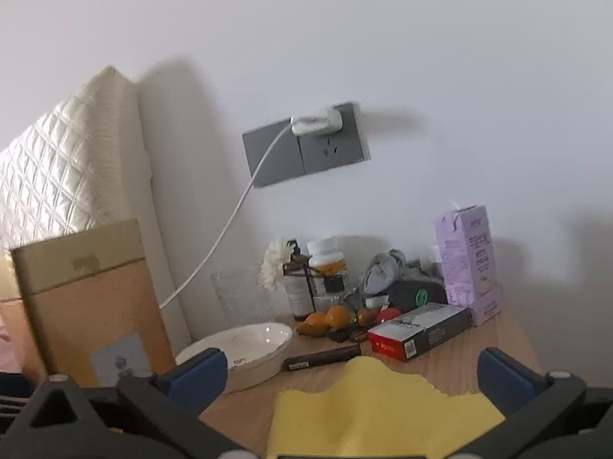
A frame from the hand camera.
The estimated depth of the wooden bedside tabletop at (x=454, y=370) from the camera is 299 millimeters.
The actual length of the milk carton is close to 117 millimeters.
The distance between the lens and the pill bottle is 505 millimeters.
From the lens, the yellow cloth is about 204 millimeters away.
